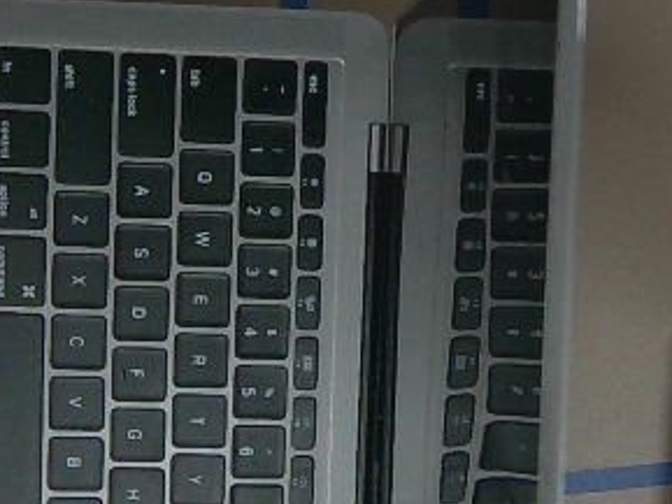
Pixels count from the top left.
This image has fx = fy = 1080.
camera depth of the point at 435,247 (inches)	10
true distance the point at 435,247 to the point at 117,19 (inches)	6
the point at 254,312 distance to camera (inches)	14
